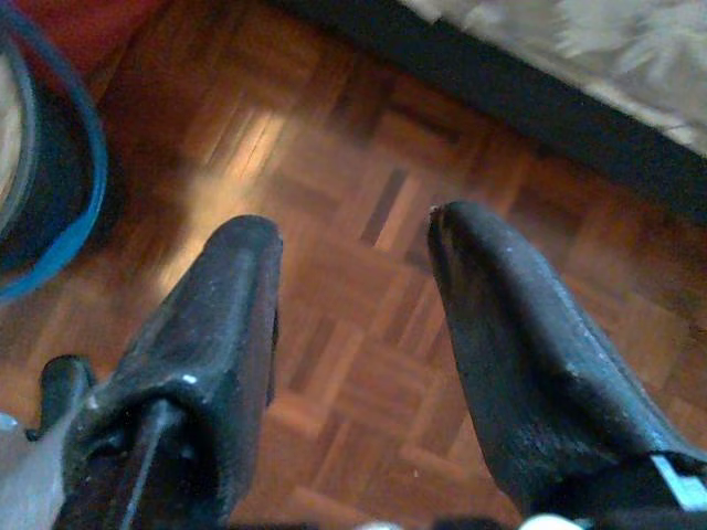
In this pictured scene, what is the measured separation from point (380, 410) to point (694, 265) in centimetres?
60.5

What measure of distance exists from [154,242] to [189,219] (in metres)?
0.06

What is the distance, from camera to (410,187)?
68.0 cm

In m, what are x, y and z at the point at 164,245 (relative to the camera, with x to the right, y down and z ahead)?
(-0.270, -0.017, 0.641)

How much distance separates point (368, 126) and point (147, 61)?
1.095 ft

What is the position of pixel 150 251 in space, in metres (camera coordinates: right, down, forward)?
(-0.288, -0.009, 0.638)

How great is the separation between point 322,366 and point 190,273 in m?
0.63

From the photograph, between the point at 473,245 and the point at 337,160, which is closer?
the point at 473,245

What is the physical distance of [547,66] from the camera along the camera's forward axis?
1.859 feet

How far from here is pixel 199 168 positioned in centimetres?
65.1

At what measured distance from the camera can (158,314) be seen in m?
0.06

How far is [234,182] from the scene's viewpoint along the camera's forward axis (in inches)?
25.82

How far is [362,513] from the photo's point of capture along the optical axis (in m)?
0.69

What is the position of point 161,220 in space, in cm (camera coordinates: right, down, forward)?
(-27.3, -5.4, 64.1)

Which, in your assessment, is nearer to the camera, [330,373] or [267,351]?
[267,351]

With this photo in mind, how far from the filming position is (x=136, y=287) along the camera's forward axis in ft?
2.08

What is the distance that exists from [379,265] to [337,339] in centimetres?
13.0

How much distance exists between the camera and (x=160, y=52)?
646mm

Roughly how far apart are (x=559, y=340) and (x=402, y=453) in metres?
0.70

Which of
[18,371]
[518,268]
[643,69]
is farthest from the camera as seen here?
[18,371]

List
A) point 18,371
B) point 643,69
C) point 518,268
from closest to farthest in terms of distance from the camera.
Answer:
1. point 518,268
2. point 643,69
3. point 18,371

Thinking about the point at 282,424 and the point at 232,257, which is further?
the point at 282,424

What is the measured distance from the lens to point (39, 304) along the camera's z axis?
62.4 centimetres
